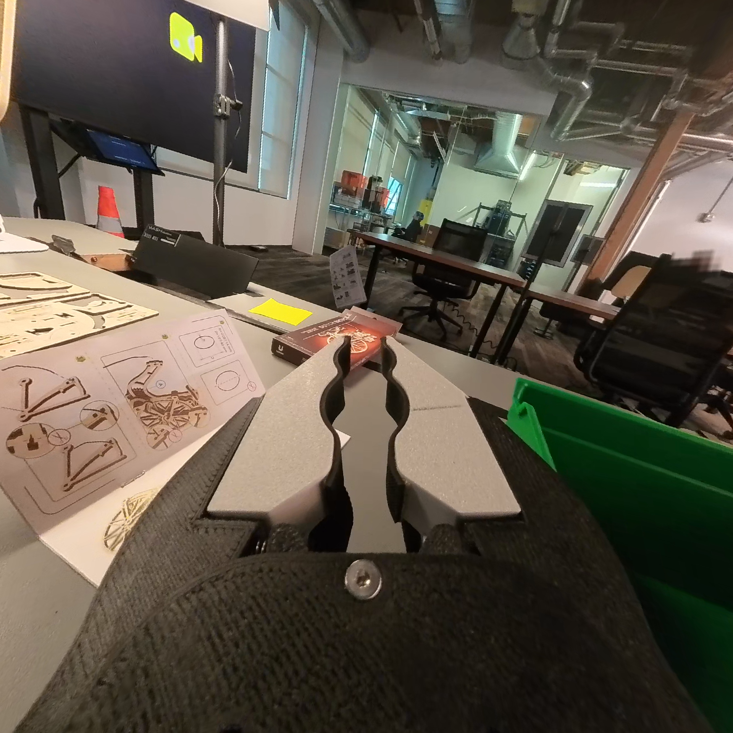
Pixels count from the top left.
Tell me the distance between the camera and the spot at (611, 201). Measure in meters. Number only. 4.84
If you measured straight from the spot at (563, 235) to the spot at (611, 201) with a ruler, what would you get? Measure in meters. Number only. 4.66
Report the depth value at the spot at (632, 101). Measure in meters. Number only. 3.65
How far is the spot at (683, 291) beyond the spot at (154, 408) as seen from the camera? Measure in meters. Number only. 1.18
